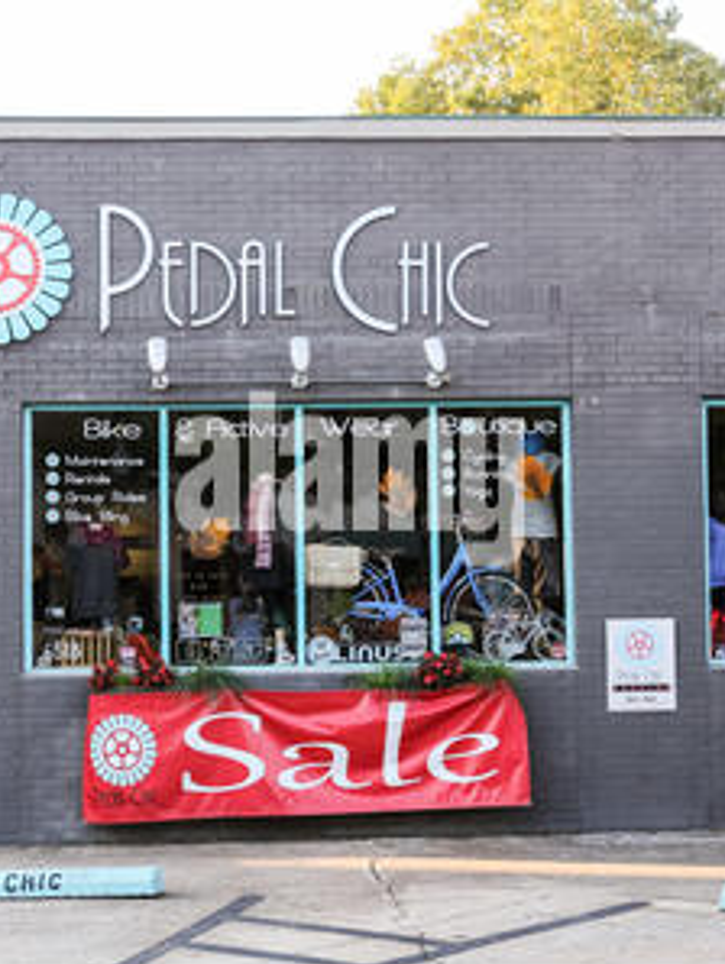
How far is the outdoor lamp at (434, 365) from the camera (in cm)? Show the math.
Edges: (434, 336), (438, 389)
Actual size ≈ 39.3 cm
Size in pixels = √((438 − 434)² + (389 − 336)²) = 53 px
Focal length ≈ 1560 px
Depth = focal length × actual size / size in pixels = 1560 × 39.3 / 53 = 1156.8 cm
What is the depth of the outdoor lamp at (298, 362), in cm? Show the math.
Edges: (300, 336), (300, 389)
Actual size ≈ 39.6 cm
Size in pixels = 389 − 336 = 53 px
Depth = focal length × actual size / size in pixels = 1560 × 39.6 / 53 = 1165.6 cm
